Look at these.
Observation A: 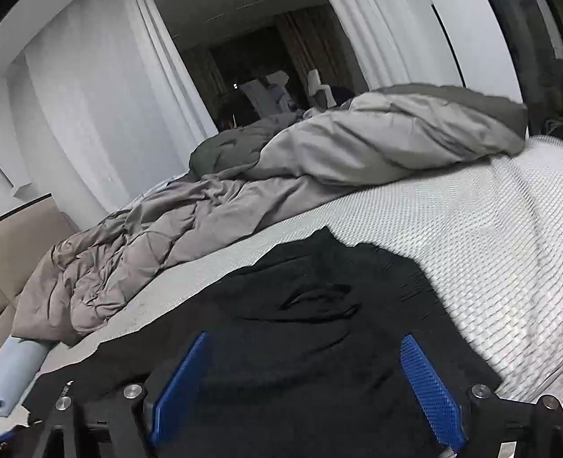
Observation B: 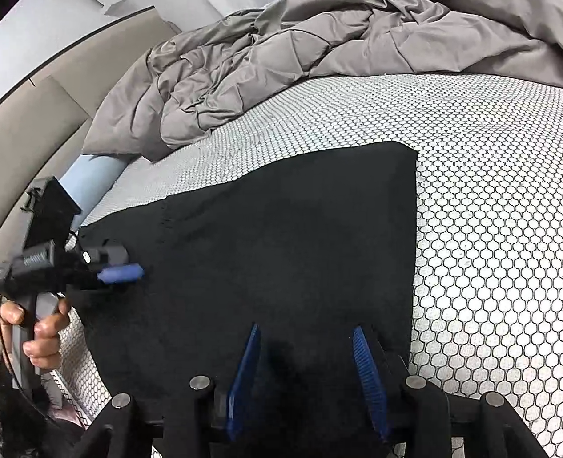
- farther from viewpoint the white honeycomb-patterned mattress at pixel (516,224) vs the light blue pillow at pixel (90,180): light blue pillow
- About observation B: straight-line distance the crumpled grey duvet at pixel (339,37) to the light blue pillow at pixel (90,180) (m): 0.825
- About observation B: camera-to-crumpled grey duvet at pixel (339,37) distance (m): 0.465
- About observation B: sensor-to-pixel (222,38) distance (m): 0.704
